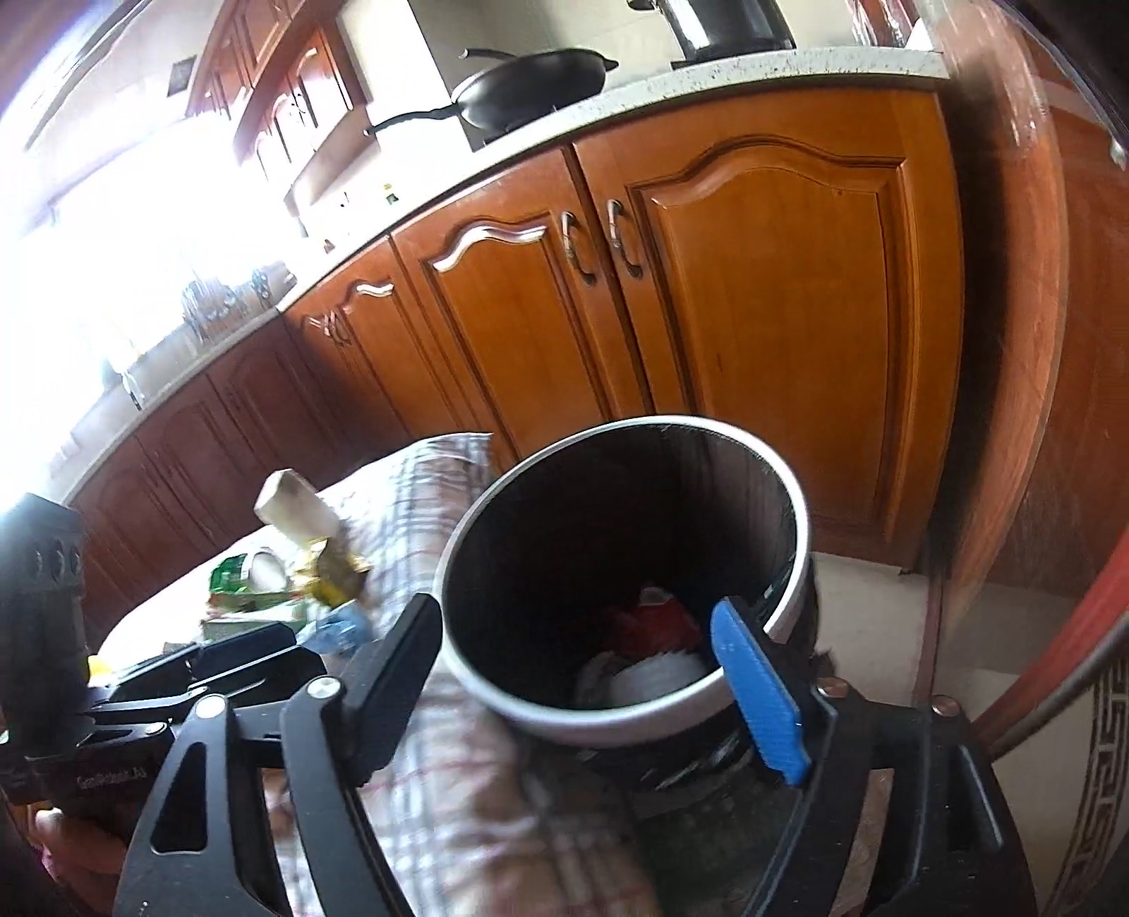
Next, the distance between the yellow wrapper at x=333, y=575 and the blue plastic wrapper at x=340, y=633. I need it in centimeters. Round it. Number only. 7
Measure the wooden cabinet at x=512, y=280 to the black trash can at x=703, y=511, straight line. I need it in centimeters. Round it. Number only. 52
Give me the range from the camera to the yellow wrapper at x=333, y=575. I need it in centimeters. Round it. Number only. 26
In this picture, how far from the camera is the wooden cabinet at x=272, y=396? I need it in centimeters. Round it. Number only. 128
